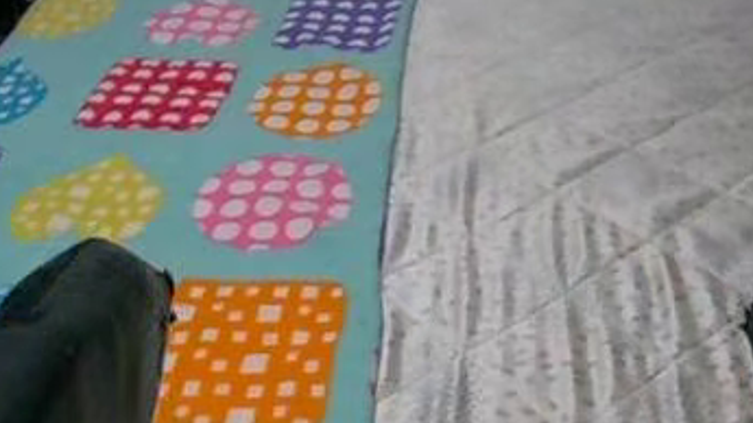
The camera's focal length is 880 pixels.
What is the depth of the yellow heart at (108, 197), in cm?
74.3
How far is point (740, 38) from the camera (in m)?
0.914
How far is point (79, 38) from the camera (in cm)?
94.1
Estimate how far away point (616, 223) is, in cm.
68.9
